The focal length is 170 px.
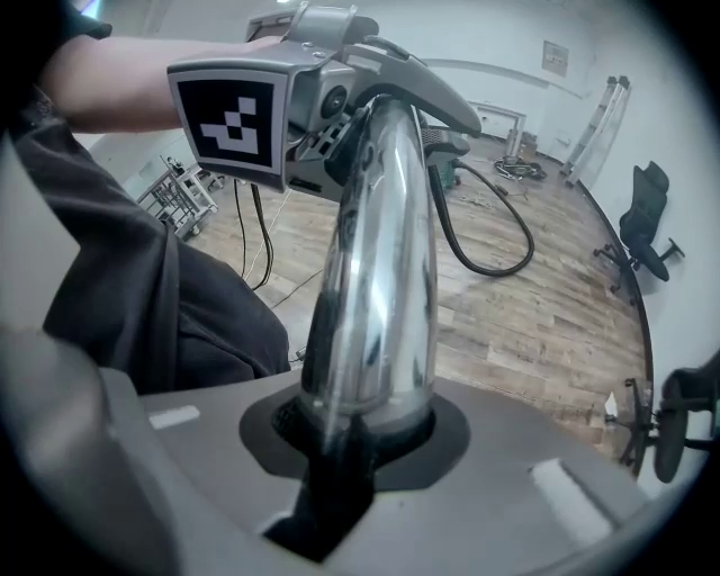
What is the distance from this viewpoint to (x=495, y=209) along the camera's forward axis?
1166 millimetres

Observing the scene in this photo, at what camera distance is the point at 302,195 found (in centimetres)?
174.9

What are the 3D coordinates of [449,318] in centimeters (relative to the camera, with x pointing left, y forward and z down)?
(-46.3, 81.1, 19.3)

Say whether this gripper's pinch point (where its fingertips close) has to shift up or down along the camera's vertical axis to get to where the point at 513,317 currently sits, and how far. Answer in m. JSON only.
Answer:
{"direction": "down", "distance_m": 0.145}

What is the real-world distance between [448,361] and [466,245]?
0.76 metres

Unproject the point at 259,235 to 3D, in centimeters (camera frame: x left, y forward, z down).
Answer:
(95.2, 144.8, -43.6)

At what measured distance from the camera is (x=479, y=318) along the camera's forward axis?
775mm

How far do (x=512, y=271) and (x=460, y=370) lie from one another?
0.71 m

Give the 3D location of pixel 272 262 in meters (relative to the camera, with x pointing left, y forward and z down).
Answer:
(0.681, 1.242, -0.148)

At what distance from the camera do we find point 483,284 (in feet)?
2.86

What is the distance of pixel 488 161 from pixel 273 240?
2.83 m

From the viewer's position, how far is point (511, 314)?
2.443 ft

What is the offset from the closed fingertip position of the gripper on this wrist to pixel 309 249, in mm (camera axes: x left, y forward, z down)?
(371, 1139, -299)

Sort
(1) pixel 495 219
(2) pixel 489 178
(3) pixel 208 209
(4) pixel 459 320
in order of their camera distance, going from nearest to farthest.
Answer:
(4) pixel 459 320
(1) pixel 495 219
(2) pixel 489 178
(3) pixel 208 209

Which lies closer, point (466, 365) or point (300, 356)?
point (466, 365)

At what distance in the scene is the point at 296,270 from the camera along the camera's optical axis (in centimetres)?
115.2

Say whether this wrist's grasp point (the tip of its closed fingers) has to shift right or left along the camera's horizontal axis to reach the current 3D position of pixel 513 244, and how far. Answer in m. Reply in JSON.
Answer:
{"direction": "right", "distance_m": 1.111}

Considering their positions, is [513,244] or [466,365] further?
[513,244]

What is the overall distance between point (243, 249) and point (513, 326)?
2.10 meters

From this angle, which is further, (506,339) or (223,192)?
(223,192)

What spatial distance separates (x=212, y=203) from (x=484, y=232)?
3.52m

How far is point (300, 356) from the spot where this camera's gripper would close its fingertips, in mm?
855

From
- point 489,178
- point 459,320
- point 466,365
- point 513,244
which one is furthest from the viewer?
point 489,178

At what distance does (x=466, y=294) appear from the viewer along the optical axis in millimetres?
860

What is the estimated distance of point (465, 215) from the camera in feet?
3.87

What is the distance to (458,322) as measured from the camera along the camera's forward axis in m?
0.79

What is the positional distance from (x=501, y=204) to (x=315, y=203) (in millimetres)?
1768
